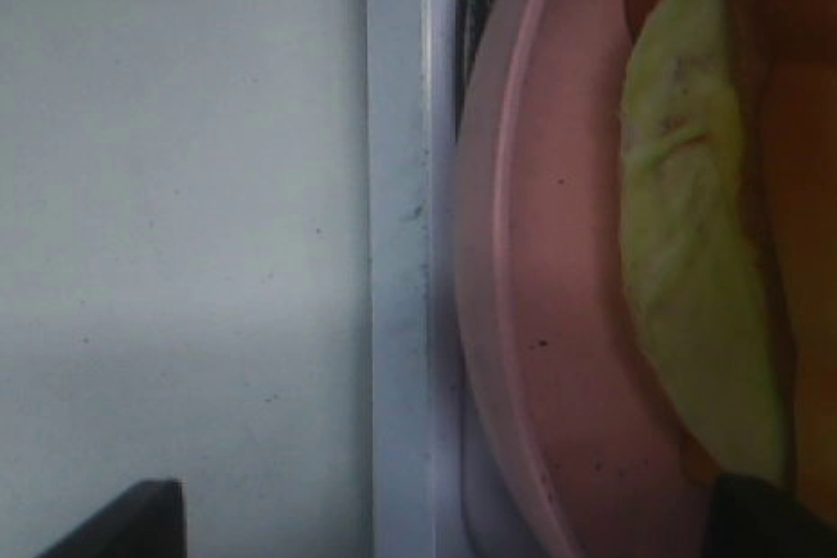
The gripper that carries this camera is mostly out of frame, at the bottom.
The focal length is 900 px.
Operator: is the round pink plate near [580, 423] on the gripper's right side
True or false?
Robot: True
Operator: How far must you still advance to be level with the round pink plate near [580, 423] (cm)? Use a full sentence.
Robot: In the gripper's forward direction, the gap from the tips to the round pink plate near [580, 423] measures 7.4 centimetres.
